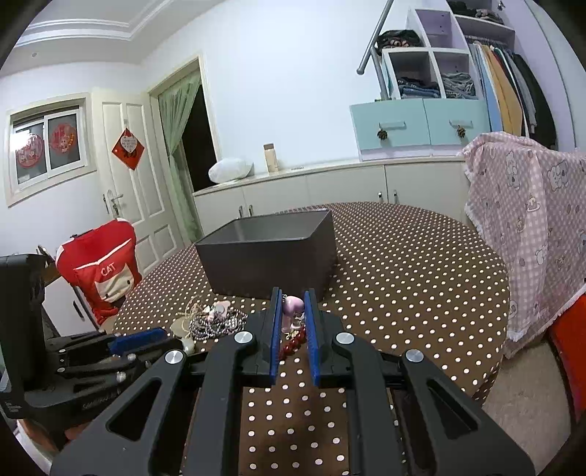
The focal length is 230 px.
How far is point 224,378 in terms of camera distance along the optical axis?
2.25 inches

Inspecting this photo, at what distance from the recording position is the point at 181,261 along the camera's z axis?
399 millimetres

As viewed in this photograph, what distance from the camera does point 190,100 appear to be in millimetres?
1765

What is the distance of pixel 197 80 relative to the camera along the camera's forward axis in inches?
65.07

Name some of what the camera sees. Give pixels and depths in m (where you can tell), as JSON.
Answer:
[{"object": "round table", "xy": [421, 278], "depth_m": 0.207}, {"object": "pink checked cloth", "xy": [531, 219]}, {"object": "red-covered chair", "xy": [102, 271], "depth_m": 0.732}, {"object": "pink charm", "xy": [293, 307], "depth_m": 0.118}, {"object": "box", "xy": [271, 263], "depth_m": 0.212}]

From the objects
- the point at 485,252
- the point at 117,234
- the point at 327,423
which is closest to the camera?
the point at 327,423

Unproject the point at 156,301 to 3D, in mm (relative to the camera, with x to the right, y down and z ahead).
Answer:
(-188, 87, 265)

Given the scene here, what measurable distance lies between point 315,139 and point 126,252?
4.242 feet

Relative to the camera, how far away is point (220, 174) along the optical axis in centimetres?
149.9

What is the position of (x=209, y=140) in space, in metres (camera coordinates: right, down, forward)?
(-0.868, -1.034, 2.098)

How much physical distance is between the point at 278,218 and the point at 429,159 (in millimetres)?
886

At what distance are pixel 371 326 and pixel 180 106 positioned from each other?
2.477 metres

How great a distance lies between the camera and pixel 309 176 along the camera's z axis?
41.79 inches

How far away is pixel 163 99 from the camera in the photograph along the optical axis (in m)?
1.837

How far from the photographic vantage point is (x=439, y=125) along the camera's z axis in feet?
2.671

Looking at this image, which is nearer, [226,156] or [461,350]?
[461,350]

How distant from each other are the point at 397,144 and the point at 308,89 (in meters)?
0.748

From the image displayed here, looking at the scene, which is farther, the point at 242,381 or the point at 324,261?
the point at 324,261
